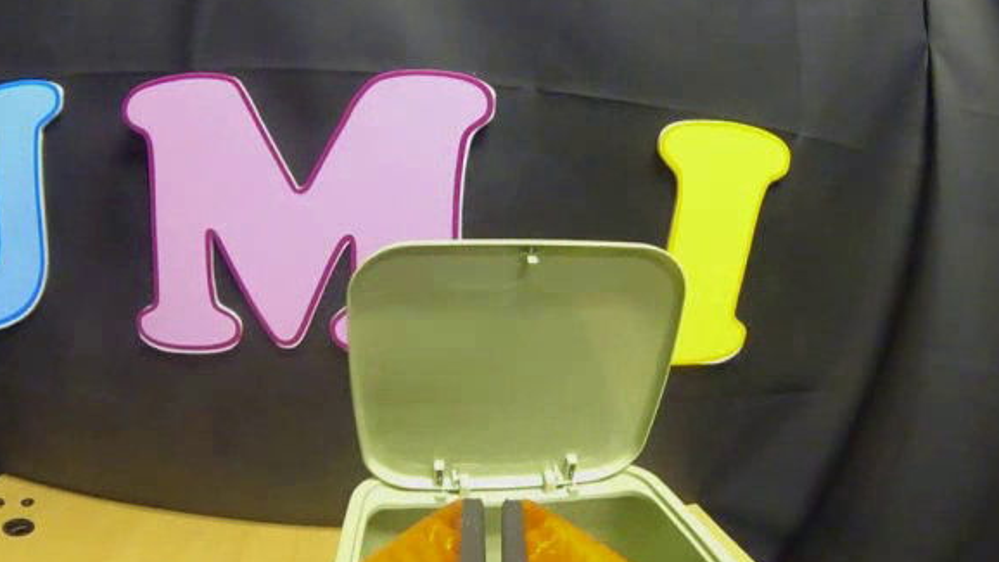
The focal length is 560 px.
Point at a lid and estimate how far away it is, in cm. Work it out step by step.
Location: (509, 331)
Endpoints: (349, 364), (669, 364)
Size in the image = 669 − 349 = 320 px
True size ≈ 19.8 cm
Depth = focal length × true size ÷ size in the image = 560 × 19.8 ÷ 320 = 34.6 cm
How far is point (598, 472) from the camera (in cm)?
35.7
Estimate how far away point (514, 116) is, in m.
0.48
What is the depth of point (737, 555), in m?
0.60
